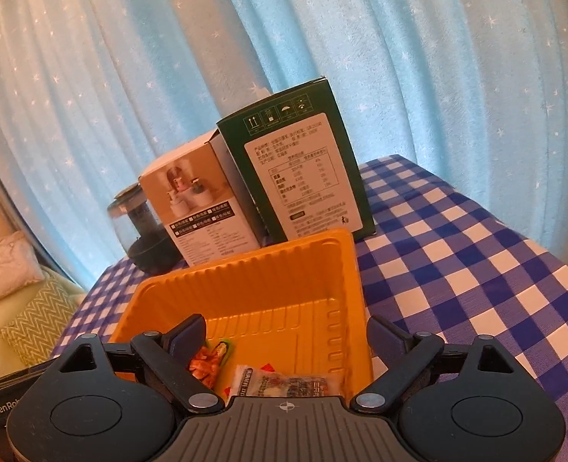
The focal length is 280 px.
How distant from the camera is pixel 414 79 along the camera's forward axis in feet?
1.715

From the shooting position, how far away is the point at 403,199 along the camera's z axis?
393 millimetres

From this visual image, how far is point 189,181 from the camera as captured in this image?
0.389 m

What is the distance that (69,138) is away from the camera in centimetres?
70.9

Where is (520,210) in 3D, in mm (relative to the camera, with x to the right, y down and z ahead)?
(619, -66, 557)

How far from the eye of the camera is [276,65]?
0.578 metres

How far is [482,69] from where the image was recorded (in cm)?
42.6

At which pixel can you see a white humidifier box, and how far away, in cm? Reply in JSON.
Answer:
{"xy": [200, 211], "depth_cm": 41.2}

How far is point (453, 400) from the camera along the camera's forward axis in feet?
0.156

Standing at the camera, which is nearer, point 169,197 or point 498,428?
point 498,428

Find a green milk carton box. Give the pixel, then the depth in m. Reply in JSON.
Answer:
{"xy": [299, 177], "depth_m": 0.312}

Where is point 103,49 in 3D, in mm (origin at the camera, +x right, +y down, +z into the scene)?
(-487, -502, 537)

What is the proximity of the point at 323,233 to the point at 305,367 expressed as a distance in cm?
12.5

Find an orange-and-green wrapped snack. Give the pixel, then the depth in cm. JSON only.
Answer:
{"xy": [209, 362], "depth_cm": 25.0}

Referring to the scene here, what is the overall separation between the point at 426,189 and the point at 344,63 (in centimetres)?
30.0

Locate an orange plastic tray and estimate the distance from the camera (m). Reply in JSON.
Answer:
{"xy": [249, 268], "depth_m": 0.289}

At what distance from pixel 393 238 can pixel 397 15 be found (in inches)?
19.50

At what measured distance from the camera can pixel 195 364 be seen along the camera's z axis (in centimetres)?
24.0

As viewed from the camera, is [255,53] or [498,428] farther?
[255,53]

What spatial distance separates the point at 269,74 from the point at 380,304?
55.8 centimetres

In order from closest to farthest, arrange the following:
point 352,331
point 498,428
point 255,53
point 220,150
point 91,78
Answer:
point 498,428 → point 352,331 → point 220,150 → point 255,53 → point 91,78
